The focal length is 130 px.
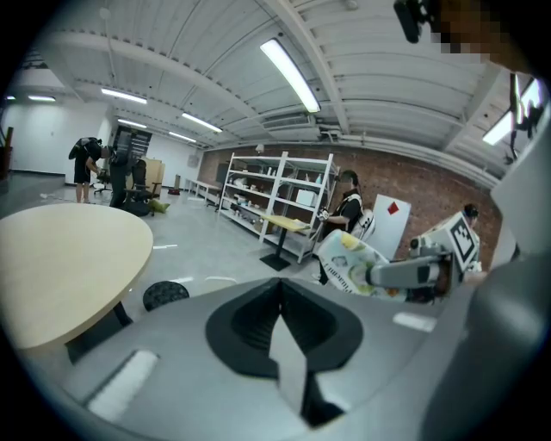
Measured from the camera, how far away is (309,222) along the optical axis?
8.410ft

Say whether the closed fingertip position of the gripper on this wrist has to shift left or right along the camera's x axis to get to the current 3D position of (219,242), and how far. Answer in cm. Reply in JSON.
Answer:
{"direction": "left", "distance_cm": 95.7}

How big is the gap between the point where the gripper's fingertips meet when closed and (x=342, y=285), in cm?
10.3

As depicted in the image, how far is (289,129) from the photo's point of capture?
2.352 meters

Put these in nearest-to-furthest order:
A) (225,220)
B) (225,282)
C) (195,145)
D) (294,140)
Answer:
(225,282) < (294,140) < (225,220) < (195,145)

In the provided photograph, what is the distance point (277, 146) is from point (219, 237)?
2.575 meters

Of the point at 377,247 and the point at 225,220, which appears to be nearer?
the point at 377,247

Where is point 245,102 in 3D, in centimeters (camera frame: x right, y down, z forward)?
(-61.4, -218.0, 208.8)

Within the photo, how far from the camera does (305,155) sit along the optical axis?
2705mm

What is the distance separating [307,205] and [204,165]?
17.497ft

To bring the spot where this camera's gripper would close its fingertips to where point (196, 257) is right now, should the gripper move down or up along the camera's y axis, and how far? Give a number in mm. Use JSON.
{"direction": "down", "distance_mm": 510}

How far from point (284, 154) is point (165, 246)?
239.8 centimetres

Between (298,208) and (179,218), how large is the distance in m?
2.557

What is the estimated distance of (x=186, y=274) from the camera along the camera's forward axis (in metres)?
1.098

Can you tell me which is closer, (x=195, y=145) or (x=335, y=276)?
(x=335, y=276)

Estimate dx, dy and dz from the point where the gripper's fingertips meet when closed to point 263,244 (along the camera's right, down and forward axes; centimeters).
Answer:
(-27.7, 56.6, 236.1)

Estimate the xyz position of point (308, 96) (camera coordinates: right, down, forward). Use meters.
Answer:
(0.381, -1.398, 1.236)

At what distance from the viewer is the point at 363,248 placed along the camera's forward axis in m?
0.147

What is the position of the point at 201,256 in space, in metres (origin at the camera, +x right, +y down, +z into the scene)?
(-0.973, 0.566, 1.488)

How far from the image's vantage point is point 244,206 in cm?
289.2

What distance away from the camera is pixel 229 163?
3.820 metres

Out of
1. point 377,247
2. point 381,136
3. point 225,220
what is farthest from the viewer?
point 225,220

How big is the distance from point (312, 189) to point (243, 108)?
7.017ft

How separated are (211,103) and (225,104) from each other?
38.3cm

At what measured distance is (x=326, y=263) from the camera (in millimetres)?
174

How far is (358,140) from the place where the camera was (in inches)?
72.09
